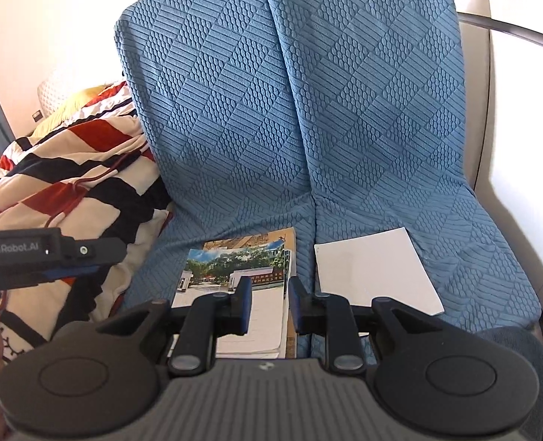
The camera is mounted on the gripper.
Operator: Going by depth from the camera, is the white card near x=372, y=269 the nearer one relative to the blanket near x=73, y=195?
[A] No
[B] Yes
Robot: B
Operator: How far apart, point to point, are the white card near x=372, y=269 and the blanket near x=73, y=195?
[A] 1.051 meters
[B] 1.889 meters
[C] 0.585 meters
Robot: C
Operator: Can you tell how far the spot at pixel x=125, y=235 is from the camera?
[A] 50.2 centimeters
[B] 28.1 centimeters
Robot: A
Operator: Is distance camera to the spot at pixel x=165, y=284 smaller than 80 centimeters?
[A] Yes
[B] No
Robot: A
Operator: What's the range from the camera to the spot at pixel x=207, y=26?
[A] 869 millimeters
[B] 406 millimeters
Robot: B
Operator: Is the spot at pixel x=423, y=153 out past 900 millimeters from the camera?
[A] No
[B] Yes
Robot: A
